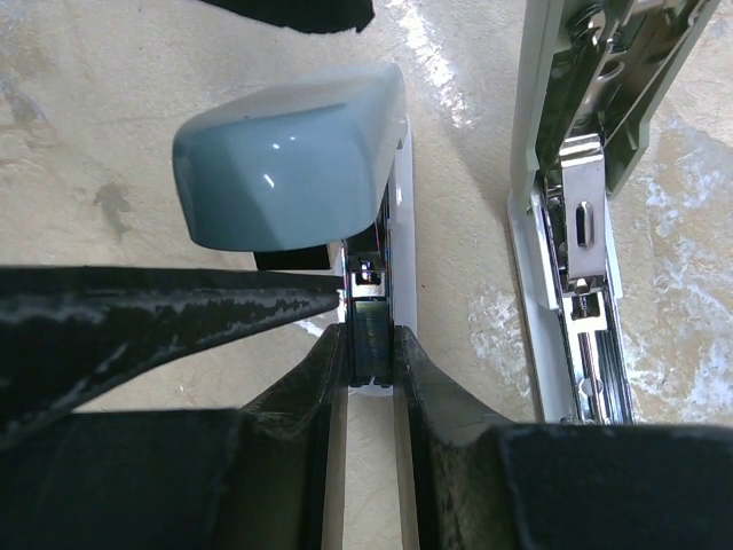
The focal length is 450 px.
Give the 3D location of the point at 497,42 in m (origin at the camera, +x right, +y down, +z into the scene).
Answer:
(0.043, -0.084, 0.156)

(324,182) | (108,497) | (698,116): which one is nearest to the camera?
(108,497)

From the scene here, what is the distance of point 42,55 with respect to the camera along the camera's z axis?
0.183 metres

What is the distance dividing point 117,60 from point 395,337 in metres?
0.158

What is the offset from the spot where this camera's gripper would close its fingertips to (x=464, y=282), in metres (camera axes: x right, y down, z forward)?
(0.034, -0.018, 0.016)

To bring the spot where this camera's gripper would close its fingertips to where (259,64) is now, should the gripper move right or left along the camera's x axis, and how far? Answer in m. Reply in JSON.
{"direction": "left", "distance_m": 0.043}

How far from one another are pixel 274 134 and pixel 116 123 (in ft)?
0.489

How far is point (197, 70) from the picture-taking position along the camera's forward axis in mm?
174

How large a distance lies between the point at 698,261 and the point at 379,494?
144mm

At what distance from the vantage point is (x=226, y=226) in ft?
0.237

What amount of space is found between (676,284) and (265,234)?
147 millimetres

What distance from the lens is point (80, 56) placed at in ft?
0.593

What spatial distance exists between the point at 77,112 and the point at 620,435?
221 millimetres

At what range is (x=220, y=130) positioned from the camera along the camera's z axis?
6.9 centimetres

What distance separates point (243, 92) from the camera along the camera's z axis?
0.171 m

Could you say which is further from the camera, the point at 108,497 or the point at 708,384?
the point at 708,384

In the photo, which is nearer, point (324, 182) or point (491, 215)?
point (324, 182)

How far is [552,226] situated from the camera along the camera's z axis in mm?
130

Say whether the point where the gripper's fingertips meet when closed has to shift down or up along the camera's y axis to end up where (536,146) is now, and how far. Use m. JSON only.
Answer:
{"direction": "up", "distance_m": 0.051}

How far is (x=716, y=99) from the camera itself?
147 mm

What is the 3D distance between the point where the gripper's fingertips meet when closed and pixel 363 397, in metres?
0.038

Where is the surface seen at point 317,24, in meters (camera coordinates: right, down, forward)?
(-0.010, -0.044, 0.077)

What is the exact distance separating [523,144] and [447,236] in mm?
58

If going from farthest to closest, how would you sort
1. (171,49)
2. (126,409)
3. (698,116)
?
(126,409), (171,49), (698,116)

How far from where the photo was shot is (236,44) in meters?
0.170

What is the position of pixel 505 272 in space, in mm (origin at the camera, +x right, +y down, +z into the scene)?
(47, -4, 163)

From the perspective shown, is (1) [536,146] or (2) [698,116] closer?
(1) [536,146]
